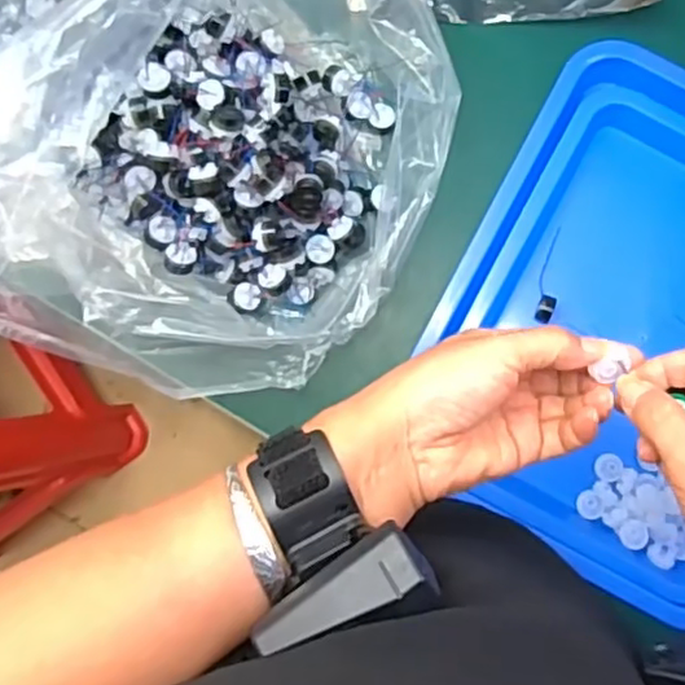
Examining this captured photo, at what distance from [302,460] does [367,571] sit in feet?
0.169

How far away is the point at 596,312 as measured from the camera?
1.833 feet

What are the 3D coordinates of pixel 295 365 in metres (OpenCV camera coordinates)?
(-0.031, 0.015, 0.567)

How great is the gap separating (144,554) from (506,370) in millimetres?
165

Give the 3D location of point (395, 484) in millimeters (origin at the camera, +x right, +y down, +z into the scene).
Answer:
(25, 60, 328)

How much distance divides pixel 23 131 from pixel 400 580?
34.9cm

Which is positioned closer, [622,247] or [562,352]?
[562,352]

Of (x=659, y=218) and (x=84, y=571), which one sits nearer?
(x=84, y=571)

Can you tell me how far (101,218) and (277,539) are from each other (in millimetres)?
337

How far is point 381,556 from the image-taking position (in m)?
0.296

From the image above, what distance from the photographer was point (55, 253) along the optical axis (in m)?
0.528

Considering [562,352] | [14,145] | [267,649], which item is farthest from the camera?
[14,145]

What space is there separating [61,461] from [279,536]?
1.020 meters

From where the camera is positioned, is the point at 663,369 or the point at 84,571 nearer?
the point at 84,571

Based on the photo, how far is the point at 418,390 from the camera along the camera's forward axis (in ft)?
1.078

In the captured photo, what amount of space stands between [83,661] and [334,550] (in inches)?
3.74

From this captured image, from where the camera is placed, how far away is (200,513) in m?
0.314

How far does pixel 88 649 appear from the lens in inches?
11.49

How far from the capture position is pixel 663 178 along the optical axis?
0.561 m

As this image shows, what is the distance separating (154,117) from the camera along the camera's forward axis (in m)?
0.533

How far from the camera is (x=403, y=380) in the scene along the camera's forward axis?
332mm

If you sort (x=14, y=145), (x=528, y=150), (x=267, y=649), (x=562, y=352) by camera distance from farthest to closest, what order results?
(x=528, y=150), (x=14, y=145), (x=562, y=352), (x=267, y=649)

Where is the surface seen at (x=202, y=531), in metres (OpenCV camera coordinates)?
(-0.052, 0.072, 0.310)
